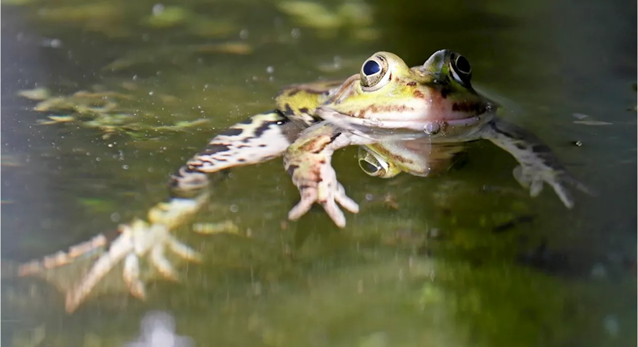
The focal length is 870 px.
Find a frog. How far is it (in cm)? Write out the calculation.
Location: (309, 145)
Opposite edges: (18, 271), (496, 102)
Span in the image = √((496 − 18)² + (271 − 102)²) = 507 px
Actual span ≈ 9.5 cm
Distance from the camera = focal length × actual span / span in the image = 870 × 9.5 / 507 = 16.3 cm
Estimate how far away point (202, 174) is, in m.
0.159
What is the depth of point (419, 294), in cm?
12.6
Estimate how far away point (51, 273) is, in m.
0.135
